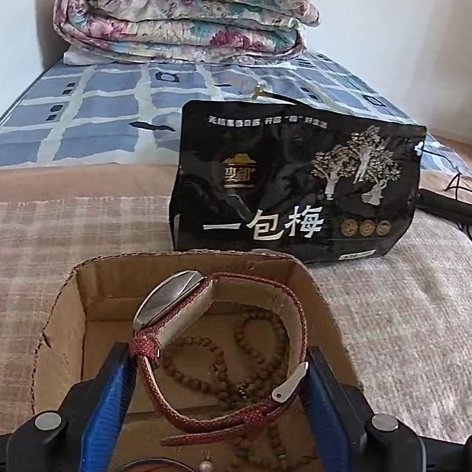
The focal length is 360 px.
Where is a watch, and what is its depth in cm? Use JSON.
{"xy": [176, 304], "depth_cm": 11.7}
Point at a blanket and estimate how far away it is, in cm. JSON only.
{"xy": [183, 9], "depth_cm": 79.6}
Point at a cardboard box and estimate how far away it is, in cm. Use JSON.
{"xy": [73, 341], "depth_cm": 22.6}
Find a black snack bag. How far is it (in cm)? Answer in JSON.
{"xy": [309, 183], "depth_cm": 29.2}
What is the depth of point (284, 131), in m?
0.26
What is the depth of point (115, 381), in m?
0.10
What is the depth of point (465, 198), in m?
0.50
